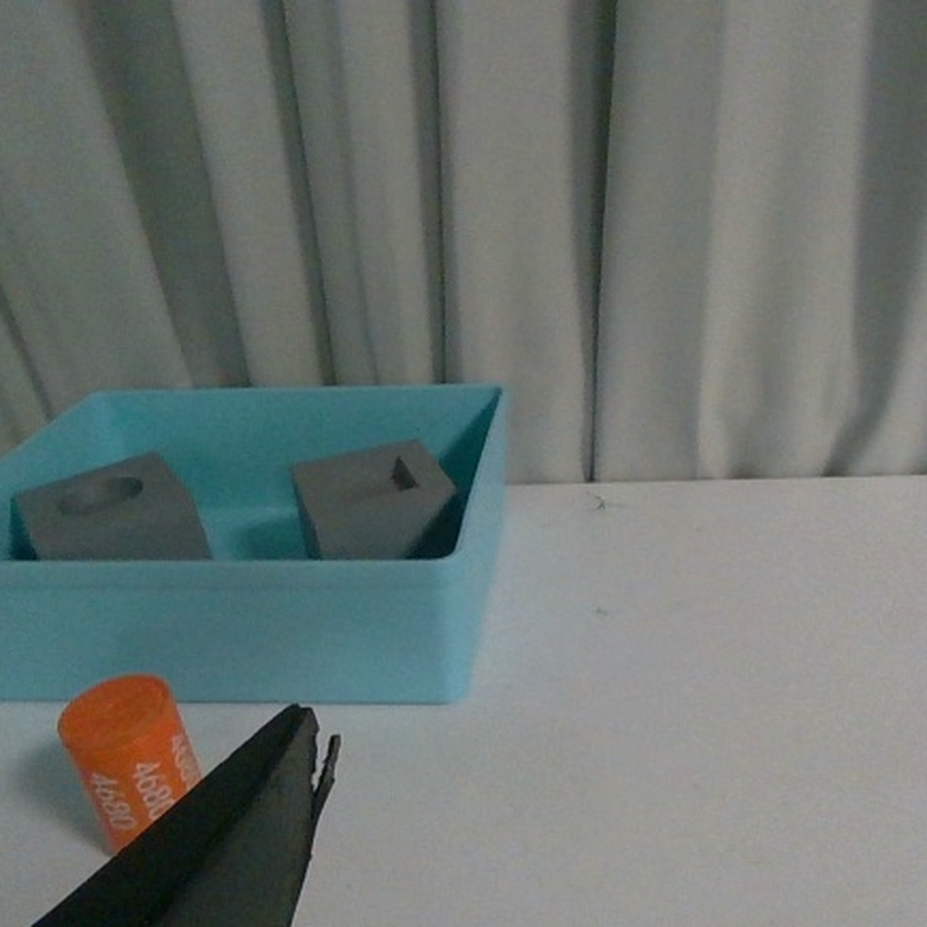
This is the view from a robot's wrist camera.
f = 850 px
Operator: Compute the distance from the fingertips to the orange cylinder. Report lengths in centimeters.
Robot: 33.0
